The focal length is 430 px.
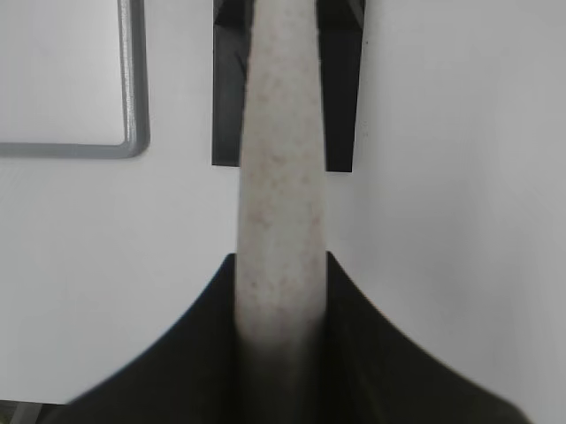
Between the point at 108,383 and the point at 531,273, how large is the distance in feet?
0.849

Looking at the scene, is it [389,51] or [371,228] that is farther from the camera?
[371,228]

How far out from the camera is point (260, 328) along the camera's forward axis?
0.259 ft

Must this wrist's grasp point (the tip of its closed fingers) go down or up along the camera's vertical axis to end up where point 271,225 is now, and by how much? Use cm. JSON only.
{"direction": "up", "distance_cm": 2.0}

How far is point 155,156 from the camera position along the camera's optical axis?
0.808ft

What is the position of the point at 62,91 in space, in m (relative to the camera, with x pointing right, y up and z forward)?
(-0.119, 0.056, 0.235)

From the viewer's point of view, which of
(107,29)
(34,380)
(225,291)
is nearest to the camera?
(225,291)

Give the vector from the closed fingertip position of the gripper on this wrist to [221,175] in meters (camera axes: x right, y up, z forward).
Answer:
(-0.035, 0.037, 0.127)

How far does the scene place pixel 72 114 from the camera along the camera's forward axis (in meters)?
0.238

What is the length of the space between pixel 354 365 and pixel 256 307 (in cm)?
2.0

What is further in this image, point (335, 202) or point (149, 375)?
point (335, 202)

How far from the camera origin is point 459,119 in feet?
0.786

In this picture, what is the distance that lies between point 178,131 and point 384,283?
0.492 ft

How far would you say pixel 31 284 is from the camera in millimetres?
263

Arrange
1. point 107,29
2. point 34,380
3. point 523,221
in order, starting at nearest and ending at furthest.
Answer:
point 107,29 < point 523,221 < point 34,380

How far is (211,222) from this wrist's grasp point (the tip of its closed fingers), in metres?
0.139

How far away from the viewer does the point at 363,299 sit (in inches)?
3.63

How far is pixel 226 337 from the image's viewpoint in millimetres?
79

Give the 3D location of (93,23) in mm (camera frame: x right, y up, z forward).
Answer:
(-100, 90, 228)

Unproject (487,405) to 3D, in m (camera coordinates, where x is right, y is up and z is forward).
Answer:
(0.026, -0.027, 0.057)

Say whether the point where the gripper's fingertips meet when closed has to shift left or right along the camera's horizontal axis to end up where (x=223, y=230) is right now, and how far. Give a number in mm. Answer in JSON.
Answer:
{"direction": "left", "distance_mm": 35}

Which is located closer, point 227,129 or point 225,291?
point 225,291

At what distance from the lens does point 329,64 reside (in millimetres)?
230

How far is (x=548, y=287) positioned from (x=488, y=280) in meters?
0.036

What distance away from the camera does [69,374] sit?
27.6 cm

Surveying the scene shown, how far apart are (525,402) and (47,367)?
11.93 inches

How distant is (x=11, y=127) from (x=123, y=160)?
61mm
